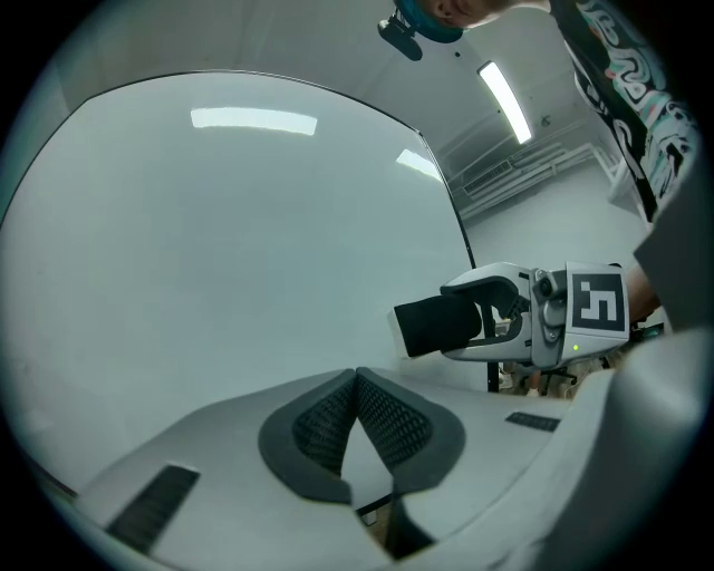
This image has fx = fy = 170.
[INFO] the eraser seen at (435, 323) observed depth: 0.160m.
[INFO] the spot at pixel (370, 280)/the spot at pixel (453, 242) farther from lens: The spot at pixel (453, 242).
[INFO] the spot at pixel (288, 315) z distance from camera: 0.150m.
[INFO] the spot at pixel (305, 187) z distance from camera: 0.191m.
